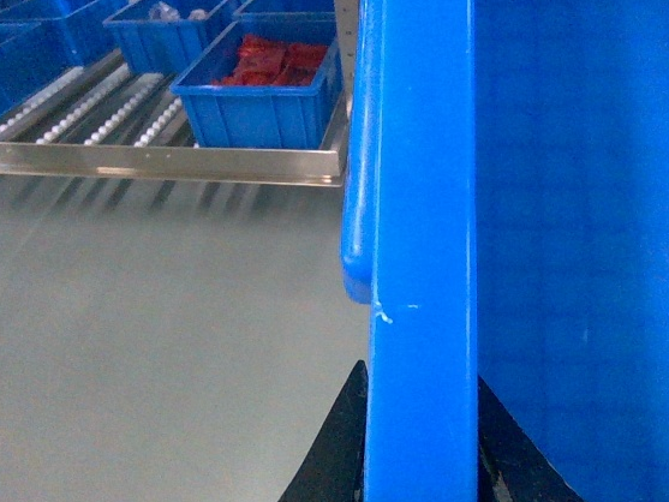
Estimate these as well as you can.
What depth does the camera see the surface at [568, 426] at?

About 0.199 metres.

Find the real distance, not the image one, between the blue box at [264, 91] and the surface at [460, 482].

About 1.166 metres.

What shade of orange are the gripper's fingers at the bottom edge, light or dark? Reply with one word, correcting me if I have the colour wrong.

Black

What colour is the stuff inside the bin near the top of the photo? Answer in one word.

Red

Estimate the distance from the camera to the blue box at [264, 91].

About 1.144 metres.

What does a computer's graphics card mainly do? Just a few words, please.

Renders images for the display

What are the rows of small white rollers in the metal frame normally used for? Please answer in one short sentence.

They let bins or boxes roll along easily.

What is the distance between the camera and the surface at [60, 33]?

About 1.703 metres.

